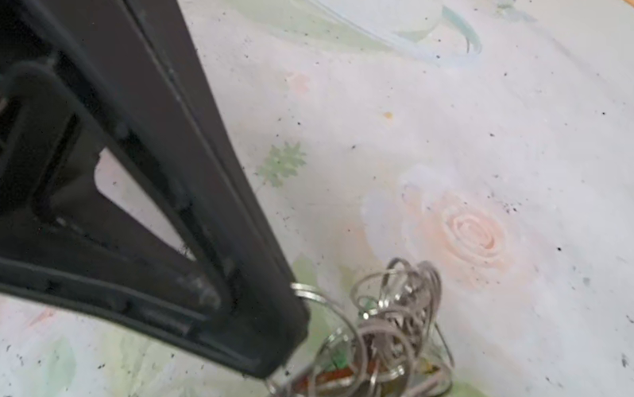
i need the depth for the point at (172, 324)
10.4 cm

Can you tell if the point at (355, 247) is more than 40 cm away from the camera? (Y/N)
N

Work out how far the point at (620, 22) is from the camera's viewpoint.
47.7 cm

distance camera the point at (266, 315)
9.9 cm

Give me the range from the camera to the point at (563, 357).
27.8 cm

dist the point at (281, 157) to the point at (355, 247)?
6.4 cm

